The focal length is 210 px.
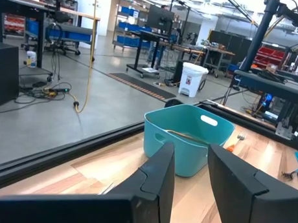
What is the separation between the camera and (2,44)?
2.368 m

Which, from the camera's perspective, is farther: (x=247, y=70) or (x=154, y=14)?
(x=154, y=14)

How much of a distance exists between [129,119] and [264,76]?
1.923 m

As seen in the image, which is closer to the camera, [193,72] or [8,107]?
[8,107]

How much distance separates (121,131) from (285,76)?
1.226 metres

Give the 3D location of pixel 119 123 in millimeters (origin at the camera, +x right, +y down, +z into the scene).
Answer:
(-352, 144, 2625)

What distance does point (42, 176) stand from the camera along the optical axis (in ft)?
1.073

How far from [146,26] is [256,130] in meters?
4.321

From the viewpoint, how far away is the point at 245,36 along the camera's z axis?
4.954m

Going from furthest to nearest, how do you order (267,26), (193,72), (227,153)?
(193,72) → (267,26) → (227,153)

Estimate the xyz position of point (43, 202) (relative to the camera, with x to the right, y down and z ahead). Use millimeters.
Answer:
(-17, 15, 36)

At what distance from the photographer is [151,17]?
451.3 centimetres

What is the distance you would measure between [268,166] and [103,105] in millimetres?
2710

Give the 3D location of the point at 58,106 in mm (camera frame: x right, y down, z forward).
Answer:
(-1100, -62, 2713)

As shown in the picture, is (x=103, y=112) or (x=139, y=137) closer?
(x=139, y=137)

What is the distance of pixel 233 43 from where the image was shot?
505.4 centimetres

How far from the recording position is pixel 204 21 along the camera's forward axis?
517.2 centimetres

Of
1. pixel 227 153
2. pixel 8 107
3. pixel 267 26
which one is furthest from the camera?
pixel 8 107

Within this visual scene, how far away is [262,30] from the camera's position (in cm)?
102.1

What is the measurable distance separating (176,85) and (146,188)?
16.395ft

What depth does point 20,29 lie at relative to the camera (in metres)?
4.862

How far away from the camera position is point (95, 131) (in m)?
2.329

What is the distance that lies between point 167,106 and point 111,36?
611.8 centimetres
